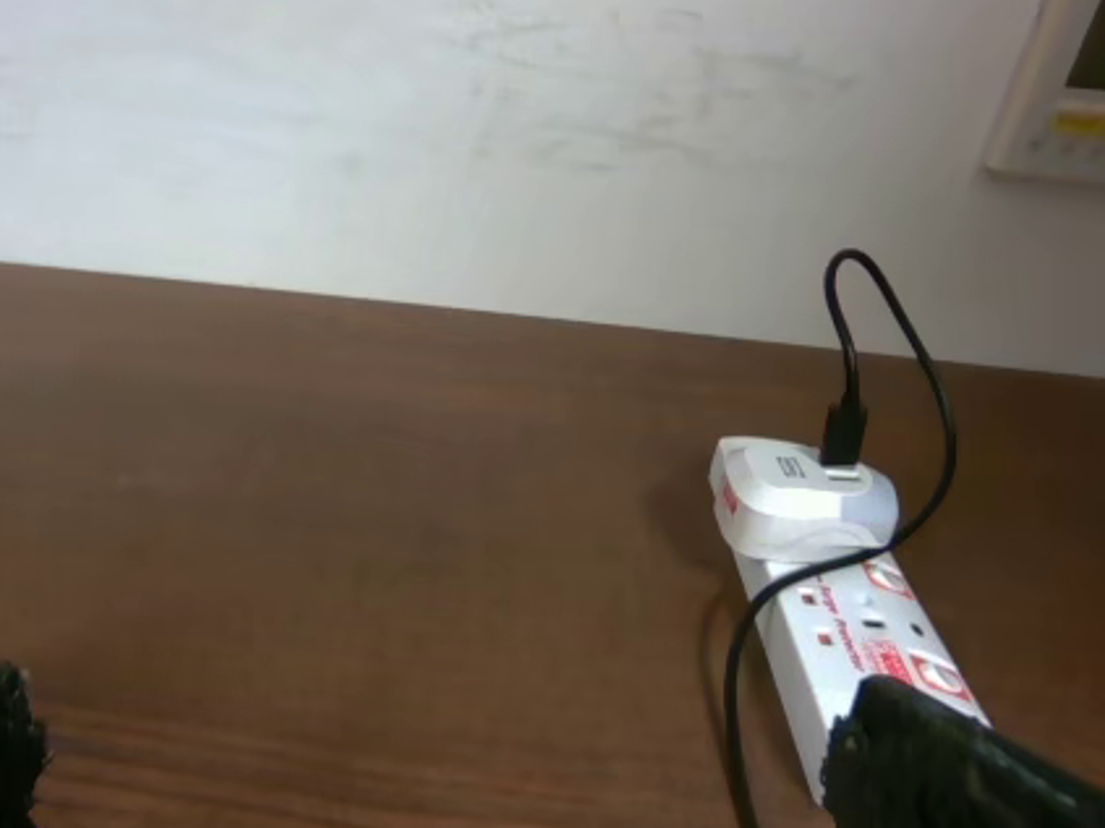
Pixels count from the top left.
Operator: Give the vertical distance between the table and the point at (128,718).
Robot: 0.0 inches
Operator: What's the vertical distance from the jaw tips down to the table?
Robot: 6.7 inches
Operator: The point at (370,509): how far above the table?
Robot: 0.0 inches
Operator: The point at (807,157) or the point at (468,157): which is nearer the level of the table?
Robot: The point at (468,157)
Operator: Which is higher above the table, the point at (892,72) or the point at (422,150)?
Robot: The point at (892,72)
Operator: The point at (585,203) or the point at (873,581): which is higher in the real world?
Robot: The point at (585,203)
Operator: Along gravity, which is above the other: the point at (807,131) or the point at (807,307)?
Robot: The point at (807,131)
